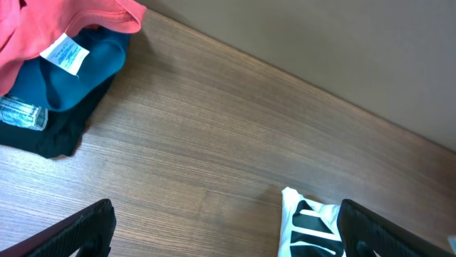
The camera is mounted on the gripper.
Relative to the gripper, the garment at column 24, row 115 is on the left.
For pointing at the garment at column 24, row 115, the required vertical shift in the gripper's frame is down.
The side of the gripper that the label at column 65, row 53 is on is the left.
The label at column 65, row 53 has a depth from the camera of 257 millimetres.
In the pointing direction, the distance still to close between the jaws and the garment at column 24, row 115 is 184 millimetres.
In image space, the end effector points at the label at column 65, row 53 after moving up.
